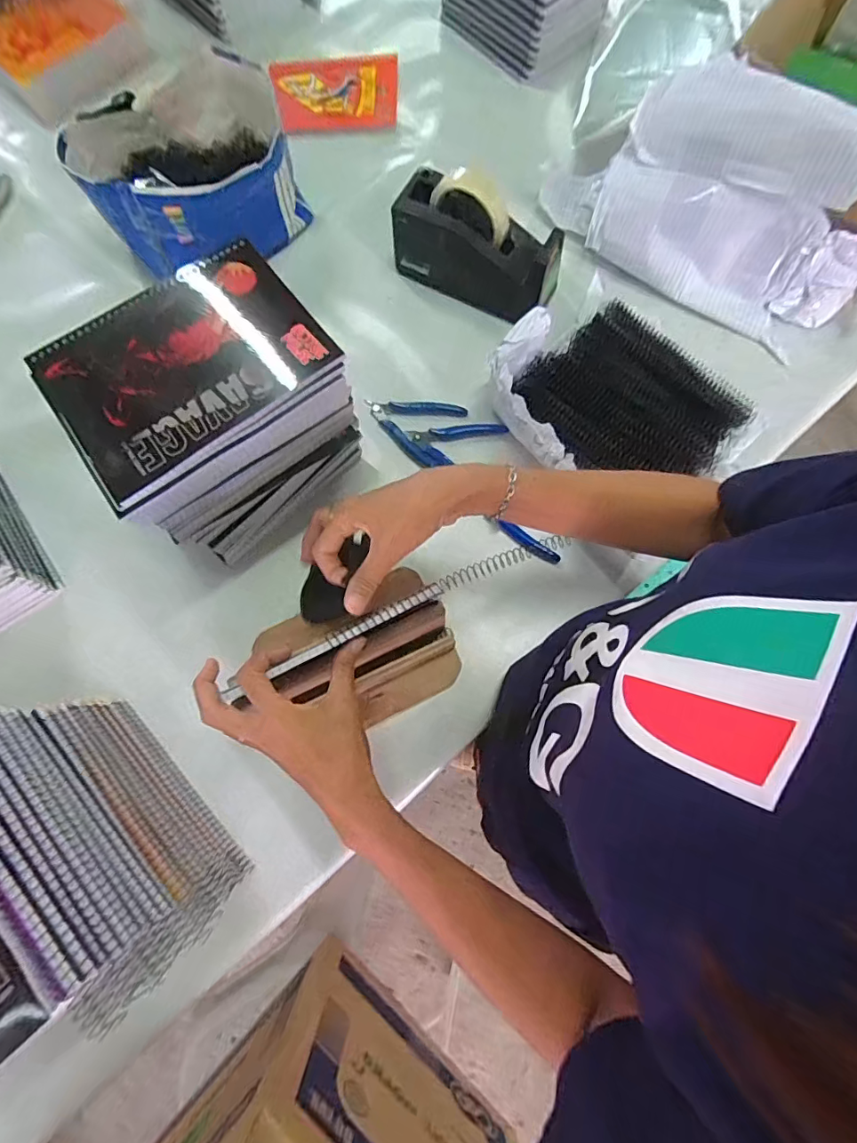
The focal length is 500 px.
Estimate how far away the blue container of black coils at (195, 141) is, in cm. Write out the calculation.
Edges: (69, 175), (268, 75)
Actual size ≈ 27.7 cm
Size in pixels = √((268 - 69)² + (175 - 75)²) = 223 px
Depth = focal length × actual size / size in pixels = 500 × 27.7 / 223 = 62.1 cm
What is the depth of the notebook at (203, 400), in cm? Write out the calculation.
Edges: (76, 449), (306, 309)
Actual size ≈ 20.5 cm
Size in pixels = √((306 - 76)² + (449 - 309)²) = 269 px
Depth = focal length × actual size / size in pixels = 500 × 20.5 / 269 = 38.1 cm
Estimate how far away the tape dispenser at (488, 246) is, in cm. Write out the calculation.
Edges: (393, 203), (557, 283)
Actual size ≈ 22.3 cm
Size in pixels = √((557 - 393)² + (283 - 203)²) = 182 px
Depth = focal length × actual size / size in pixels = 500 × 22.3 / 182 = 61.3 cm
